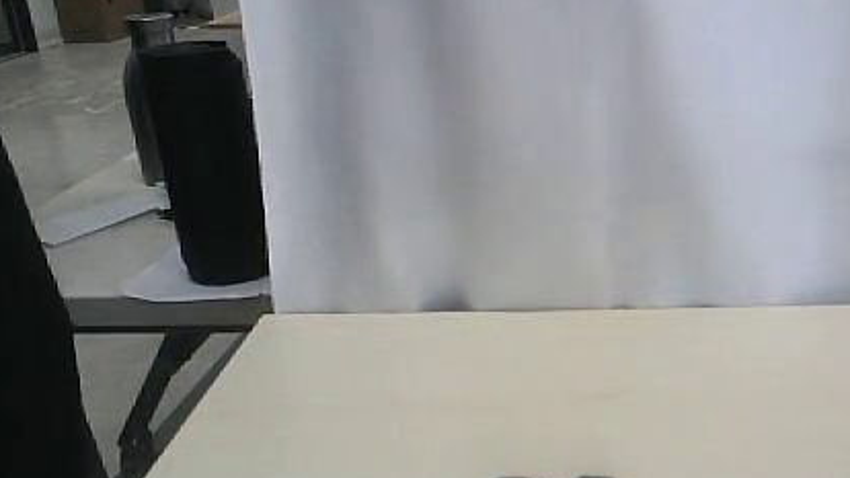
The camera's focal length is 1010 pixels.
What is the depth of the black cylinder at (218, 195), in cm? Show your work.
Physical size ≈ 16.5 cm
Opposite edges: (186, 44), (237, 281)
Apparent size = √((237 − 186)² + (281 − 44)²) = 242 px
Depth = focal length × physical size ÷ apparent size = 1010 × 16.5 ÷ 242 = 68.9 cm
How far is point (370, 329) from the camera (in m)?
0.677
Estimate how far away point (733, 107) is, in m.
0.617
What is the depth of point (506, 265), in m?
0.672
